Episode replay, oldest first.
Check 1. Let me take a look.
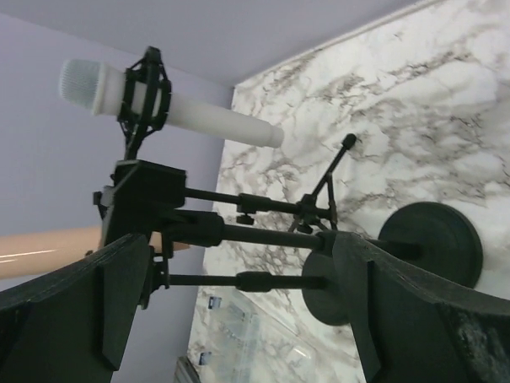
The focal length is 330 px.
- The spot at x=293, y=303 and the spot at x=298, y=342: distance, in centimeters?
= 5.8
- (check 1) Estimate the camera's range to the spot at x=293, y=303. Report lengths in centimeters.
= 51.6
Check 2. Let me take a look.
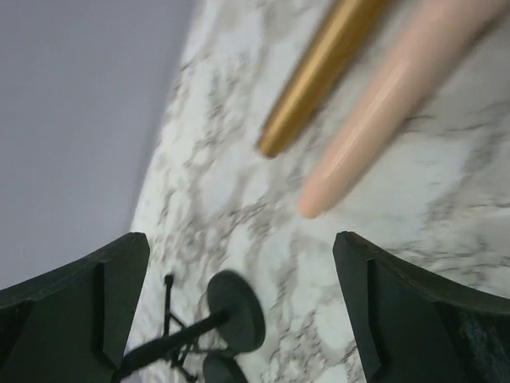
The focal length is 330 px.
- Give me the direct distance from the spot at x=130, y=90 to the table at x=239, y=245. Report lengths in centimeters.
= 26.1
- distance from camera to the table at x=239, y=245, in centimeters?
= 41.1
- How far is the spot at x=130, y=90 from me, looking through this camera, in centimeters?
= 45.7
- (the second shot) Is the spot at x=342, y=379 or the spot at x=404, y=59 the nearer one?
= spot at x=404, y=59
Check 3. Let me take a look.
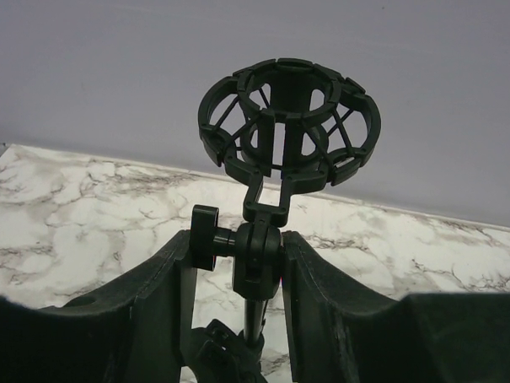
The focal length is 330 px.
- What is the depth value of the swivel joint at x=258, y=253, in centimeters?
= 12.4
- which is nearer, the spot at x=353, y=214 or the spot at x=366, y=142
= spot at x=366, y=142
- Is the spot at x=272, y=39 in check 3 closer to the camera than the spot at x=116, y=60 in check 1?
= yep
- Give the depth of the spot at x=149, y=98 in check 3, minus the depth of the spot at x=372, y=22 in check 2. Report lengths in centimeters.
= 21.6
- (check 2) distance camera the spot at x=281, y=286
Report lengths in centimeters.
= 36.5
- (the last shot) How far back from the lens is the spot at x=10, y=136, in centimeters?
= 54.2
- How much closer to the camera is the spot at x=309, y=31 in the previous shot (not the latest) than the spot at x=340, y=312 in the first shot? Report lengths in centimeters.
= 13.2
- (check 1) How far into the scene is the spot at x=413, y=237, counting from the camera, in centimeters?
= 34.5
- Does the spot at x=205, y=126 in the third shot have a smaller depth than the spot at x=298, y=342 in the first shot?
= yep
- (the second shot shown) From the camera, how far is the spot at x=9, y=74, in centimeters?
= 35.8
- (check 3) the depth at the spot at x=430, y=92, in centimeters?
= 36.6
